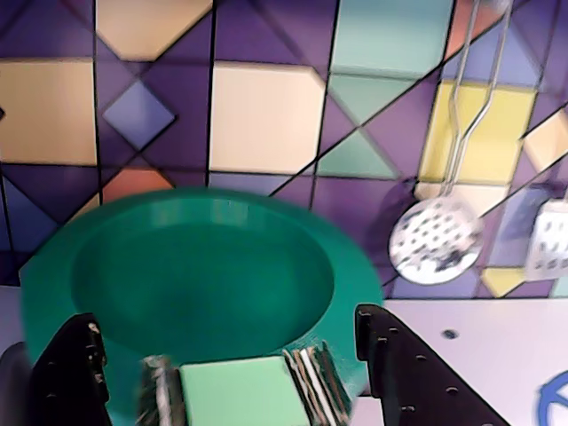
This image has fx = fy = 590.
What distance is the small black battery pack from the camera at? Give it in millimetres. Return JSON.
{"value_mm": null}
